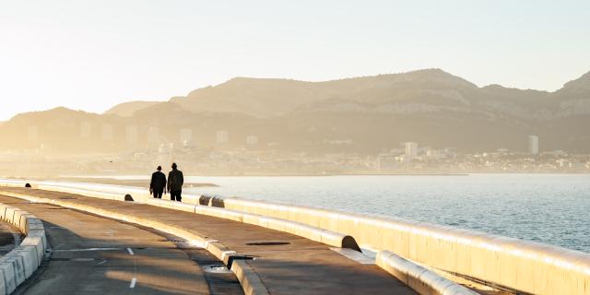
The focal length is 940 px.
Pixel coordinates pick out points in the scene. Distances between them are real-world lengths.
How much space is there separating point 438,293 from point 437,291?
0.29 ft

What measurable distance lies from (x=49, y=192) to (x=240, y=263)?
56.1 metres

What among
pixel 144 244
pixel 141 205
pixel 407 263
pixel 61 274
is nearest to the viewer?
pixel 407 263

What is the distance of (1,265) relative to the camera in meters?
17.9

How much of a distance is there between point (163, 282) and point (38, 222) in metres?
12.7

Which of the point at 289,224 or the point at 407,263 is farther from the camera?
the point at 289,224

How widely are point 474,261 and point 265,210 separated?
62.1 ft

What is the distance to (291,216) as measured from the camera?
3334 cm

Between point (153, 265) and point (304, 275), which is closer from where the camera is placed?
point (304, 275)

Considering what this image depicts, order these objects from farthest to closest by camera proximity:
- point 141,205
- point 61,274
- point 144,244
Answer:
1. point 141,205
2. point 144,244
3. point 61,274

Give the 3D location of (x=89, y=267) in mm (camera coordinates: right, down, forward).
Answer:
(-4808, 2820, 22094)

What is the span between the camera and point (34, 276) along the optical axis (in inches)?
805

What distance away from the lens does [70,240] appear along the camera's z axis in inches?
1176

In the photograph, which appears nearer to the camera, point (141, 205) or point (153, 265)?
point (153, 265)

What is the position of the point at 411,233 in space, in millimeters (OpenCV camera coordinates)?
(2689, 1987, 21734)

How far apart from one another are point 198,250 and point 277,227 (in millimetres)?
5162

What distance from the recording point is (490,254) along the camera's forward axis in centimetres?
1747

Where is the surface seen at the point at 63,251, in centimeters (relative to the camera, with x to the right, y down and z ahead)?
(-644, 288, 2619)

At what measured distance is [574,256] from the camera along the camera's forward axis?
566 inches

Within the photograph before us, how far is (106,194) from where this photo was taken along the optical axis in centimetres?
6162

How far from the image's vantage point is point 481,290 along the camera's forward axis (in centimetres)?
1753

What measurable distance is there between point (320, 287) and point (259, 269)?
9.39 feet

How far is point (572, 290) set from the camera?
14.3m
